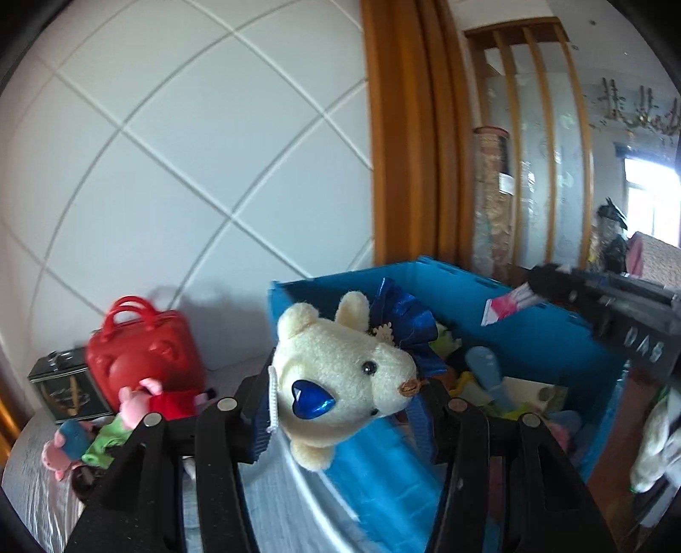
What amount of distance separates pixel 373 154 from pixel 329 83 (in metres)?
0.29

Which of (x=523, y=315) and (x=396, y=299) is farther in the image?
(x=523, y=315)

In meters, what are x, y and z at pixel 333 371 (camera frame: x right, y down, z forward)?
(-0.002, 0.028, 0.085)

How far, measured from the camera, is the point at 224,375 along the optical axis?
67.5cm

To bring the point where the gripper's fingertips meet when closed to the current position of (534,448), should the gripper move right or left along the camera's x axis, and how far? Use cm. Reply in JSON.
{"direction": "right", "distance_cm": 5.7}

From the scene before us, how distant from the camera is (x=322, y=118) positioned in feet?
2.21

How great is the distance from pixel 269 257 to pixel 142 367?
1.480ft

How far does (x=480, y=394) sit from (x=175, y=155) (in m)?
0.81

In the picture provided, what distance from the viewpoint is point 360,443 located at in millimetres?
180

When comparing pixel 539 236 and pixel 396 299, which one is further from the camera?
pixel 539 236

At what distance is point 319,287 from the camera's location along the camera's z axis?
1.849 feet

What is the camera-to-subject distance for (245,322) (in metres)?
0.73

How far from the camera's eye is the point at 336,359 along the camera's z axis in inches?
3.44

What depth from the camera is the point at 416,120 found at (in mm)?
680

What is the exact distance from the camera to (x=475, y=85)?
1.00 meters

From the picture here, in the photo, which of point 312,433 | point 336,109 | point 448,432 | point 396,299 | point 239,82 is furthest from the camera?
point 336,109

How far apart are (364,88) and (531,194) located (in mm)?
1032

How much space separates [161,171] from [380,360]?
0.69 meters

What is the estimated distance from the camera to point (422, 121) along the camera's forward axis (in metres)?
0.69

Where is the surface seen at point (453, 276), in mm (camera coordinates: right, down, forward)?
(261, -26, 558)

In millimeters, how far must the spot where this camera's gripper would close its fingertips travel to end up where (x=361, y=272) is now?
477

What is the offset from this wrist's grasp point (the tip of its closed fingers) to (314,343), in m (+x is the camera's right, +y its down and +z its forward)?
(-0.009, -0.015, -0.040)

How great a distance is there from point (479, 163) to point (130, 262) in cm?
135.3

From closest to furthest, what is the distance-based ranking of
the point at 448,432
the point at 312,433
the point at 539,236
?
the point at 448,432, the point at 312,433, the point at 539,236

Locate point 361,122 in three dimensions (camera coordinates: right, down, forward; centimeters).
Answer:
(7.3, -54.9, 74.1)

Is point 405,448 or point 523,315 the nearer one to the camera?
point 405,448

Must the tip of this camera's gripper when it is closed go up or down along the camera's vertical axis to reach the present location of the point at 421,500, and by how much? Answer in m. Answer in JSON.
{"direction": "down", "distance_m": 0.100}
